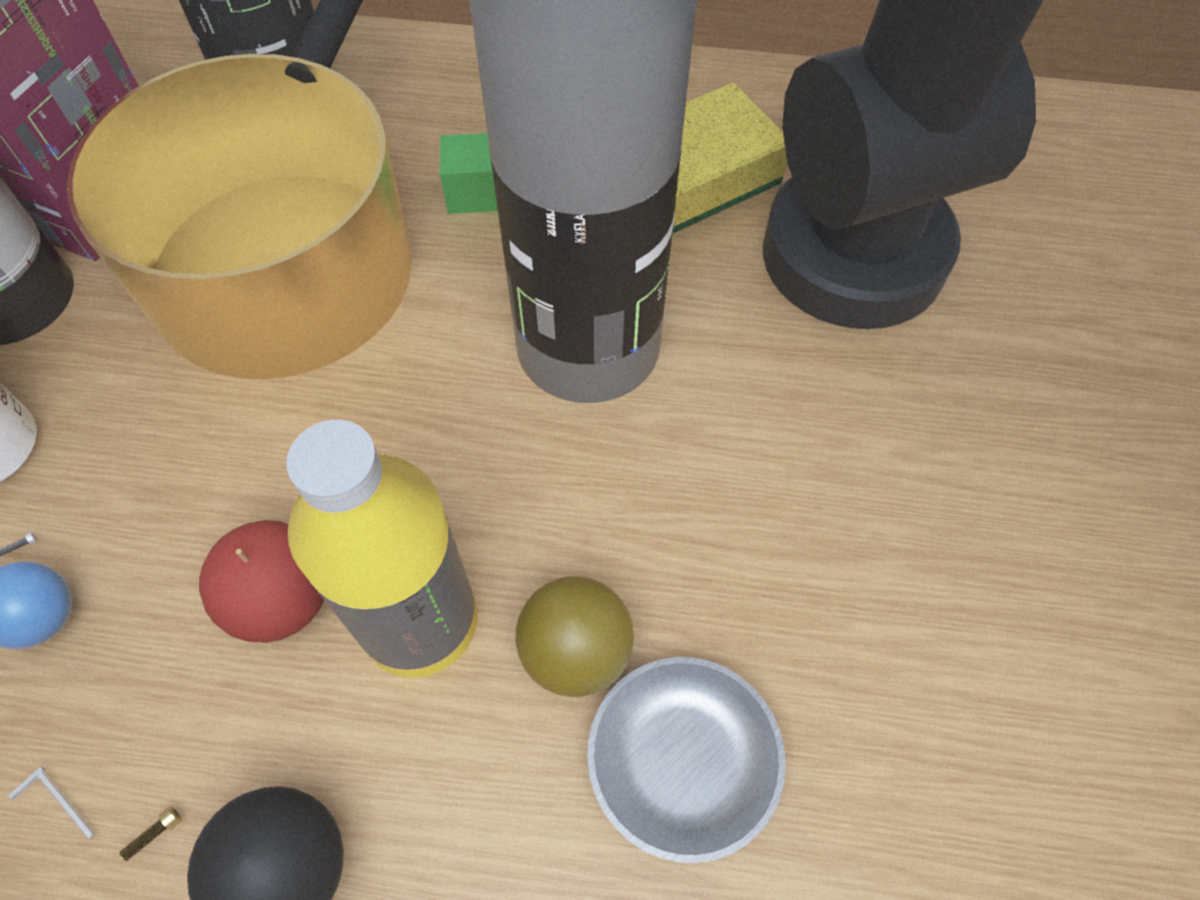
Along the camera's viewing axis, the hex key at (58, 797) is 41.8 centimetres out.
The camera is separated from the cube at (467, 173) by 56.9 centimetres.
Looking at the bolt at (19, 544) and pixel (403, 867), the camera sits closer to pixel (403, 867).
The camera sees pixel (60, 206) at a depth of 53.7 centimetres.
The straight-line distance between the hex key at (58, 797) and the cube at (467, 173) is 40.5 centimetres.
